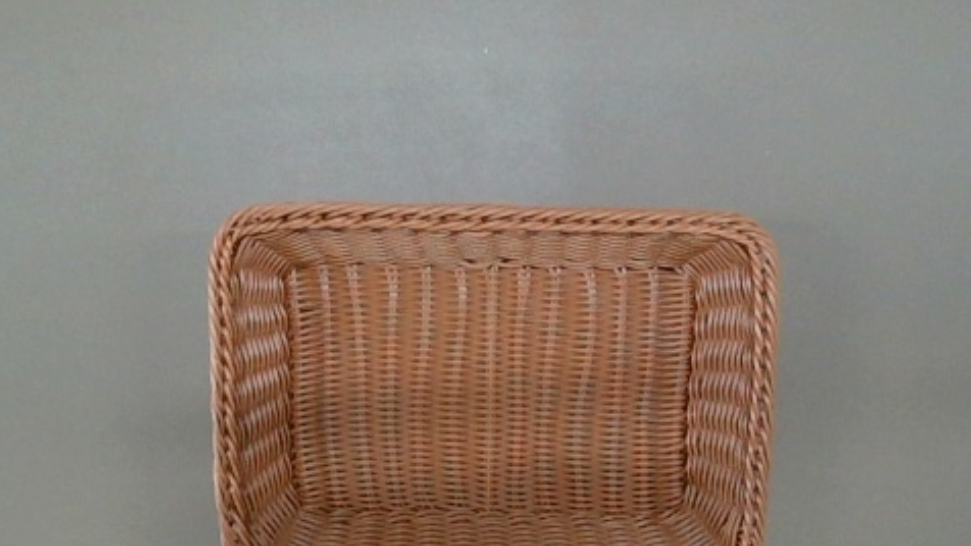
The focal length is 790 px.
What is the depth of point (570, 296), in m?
0.533
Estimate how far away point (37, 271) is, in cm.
53.2
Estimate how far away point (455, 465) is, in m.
0.550
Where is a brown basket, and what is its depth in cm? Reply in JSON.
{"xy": [474, 400], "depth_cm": 54.3}
